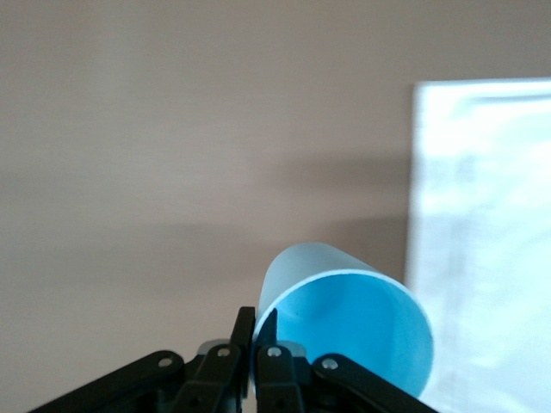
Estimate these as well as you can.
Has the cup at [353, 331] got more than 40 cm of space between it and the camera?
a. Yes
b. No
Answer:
b
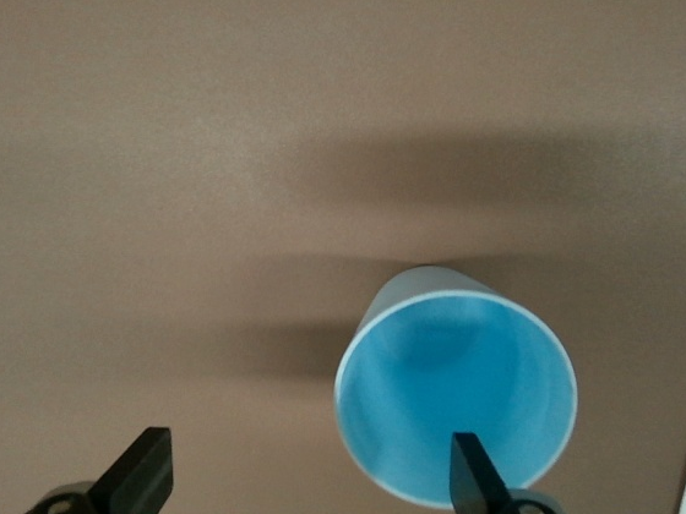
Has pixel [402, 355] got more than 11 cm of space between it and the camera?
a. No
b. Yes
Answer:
b
